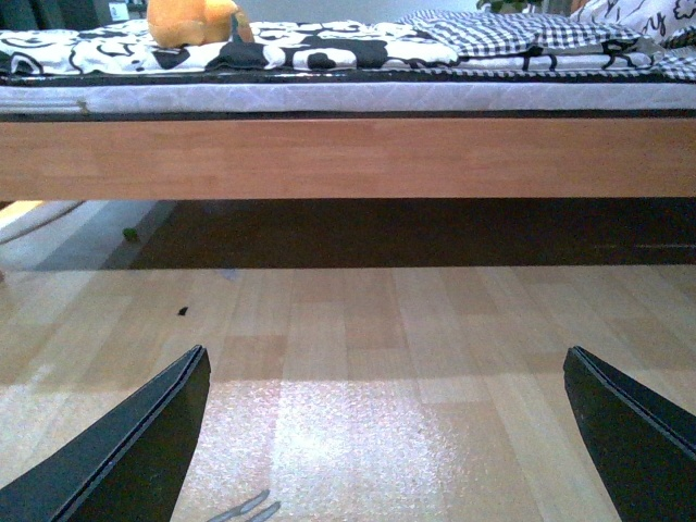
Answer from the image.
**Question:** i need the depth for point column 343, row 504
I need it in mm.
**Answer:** 621

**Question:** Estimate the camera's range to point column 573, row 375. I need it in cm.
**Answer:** 9.8

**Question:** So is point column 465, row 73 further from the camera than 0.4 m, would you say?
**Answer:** Yes

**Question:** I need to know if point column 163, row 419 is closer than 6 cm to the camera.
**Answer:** No

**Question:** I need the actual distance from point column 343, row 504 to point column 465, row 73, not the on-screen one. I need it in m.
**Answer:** 0.827

